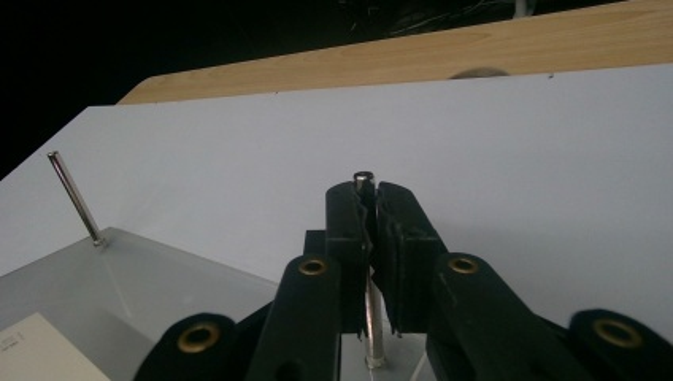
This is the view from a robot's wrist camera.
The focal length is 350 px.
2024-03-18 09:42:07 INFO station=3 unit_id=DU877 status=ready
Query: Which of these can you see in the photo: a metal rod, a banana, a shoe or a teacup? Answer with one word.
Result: Rod
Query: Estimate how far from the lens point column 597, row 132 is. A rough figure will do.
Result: 0.15 meters.
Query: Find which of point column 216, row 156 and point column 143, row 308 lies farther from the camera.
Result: Point column 216, row 156.
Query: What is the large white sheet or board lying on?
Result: The white sheet is lying on a light wooden surface.
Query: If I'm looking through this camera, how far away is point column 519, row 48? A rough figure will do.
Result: 0.24 meters.
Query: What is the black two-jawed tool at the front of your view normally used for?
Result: It is a gripper, used for grasping and holding objects.
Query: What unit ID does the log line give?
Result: The log line gives the unit ID as DU877.
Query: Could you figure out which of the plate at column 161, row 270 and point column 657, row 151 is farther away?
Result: The plate at column 161, row 270.
